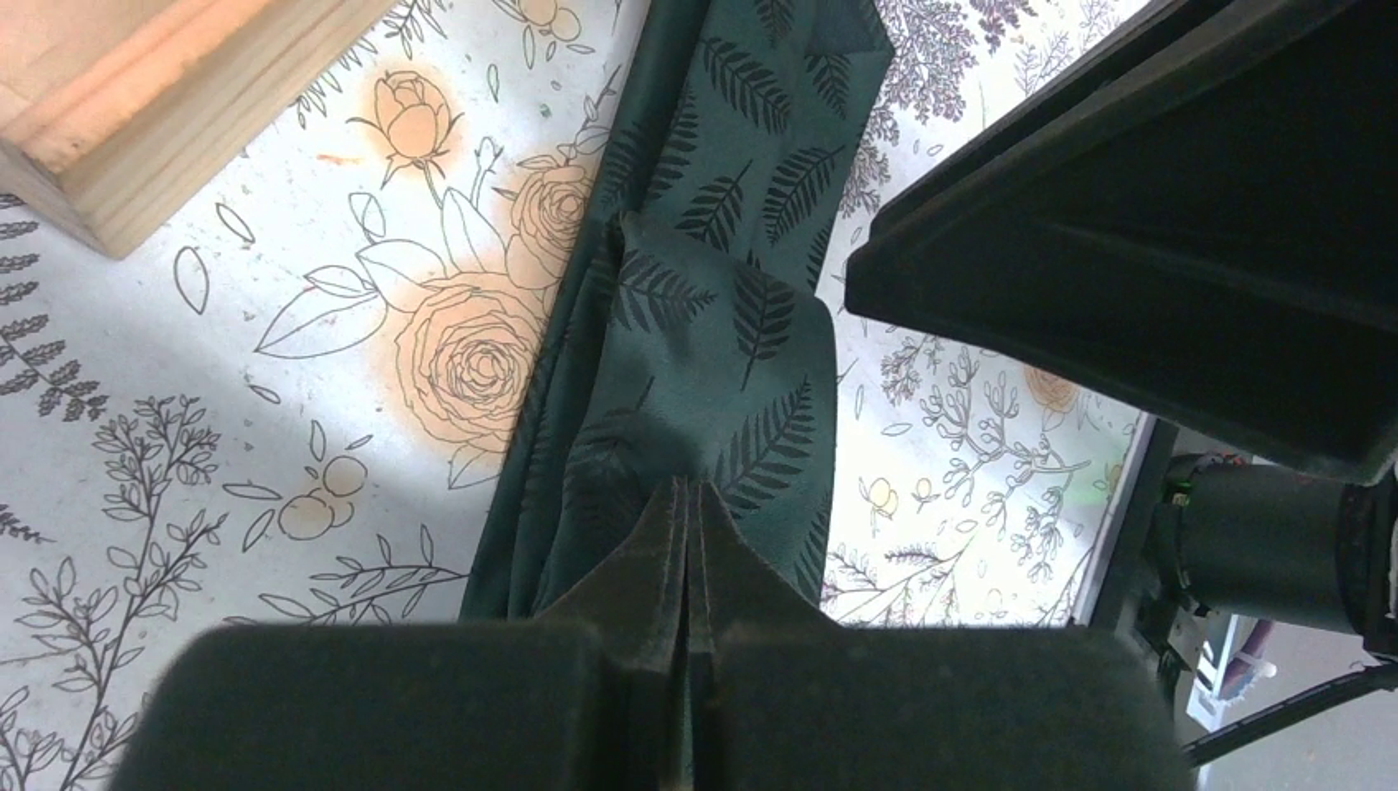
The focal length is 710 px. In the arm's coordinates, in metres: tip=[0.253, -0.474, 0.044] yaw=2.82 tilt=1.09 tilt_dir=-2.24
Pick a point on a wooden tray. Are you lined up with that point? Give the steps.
Wooden tray: pixel (147, 83)
Where the gripper would land if it went straight down: (621, 490)
Gap right in the picture ~ -0.094 m
Gap up in the picture ~ 0.053 m
Picture right, in the arm's axes = (cos(yaw), sin(yaw)) = (cos(2.82), sin(2.82)) = (-0.949, 0.316)
Picture up, in the arm's axes = (-sin(yaw), cos(yaw)) = (-0.316, -0.949)
Move = gap right * picture right + gap up * picture up = -0.094 * (-0.949, 0.316) + 0.053 * (-0.316, -0.949) = (0.072, -0.080) m
Goal = tip + move = (0.253, -0.474) + (0.072, -0.080) = (0.325, -0.554) m
Distance to move = sqrt(0.072**2 + (-0.080)**2) = 0.108 m
Lined up (within 0.02 m)? 0.108 >= 0.02, so no
